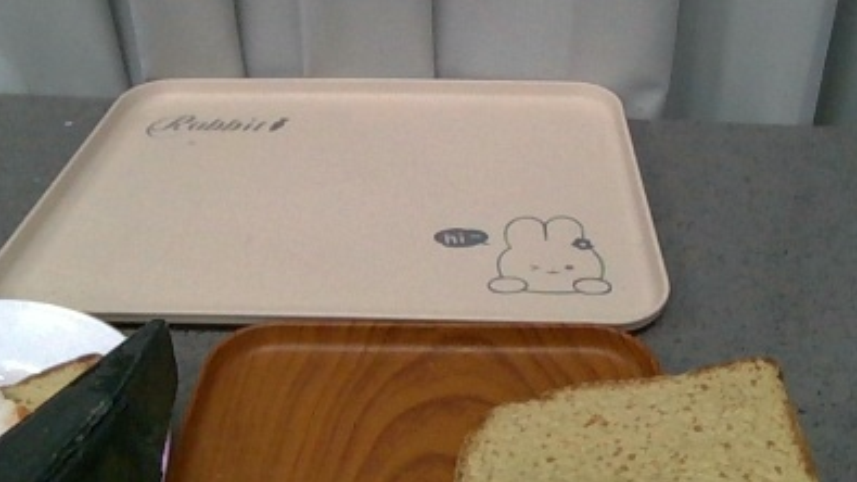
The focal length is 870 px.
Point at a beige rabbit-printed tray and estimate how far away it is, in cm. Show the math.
Location: (222, 200)
Edge pixels: (43, 198), (648, 204)
Size in pixels = √((648 − 43)² + (204 − 198)²) = 605 px
Actual size ≈ 37.8 cm
Depth = focal length × actual size / size in pixels = 870 × 37.8 / 605 = 54.4 cm
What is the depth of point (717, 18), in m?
0.622
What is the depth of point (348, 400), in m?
0.411
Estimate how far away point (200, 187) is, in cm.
56.6
